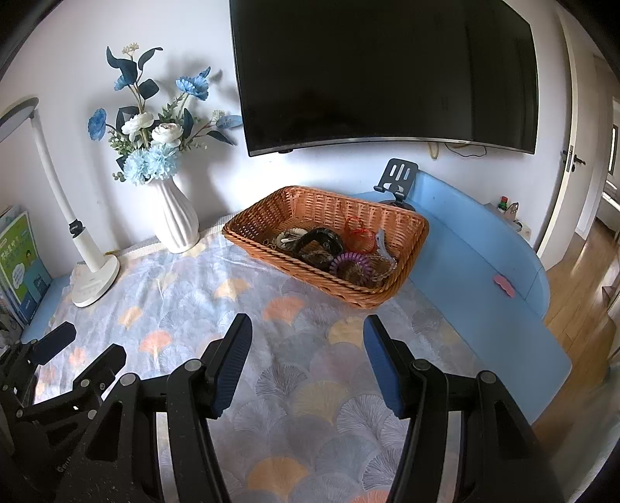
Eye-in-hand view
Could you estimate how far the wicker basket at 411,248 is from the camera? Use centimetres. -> 28.3 centimetres
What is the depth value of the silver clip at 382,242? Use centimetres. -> 36.0 centimetres
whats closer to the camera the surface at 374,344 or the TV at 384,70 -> The surface at 374,344
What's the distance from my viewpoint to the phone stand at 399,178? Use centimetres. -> 44.6 centimetres
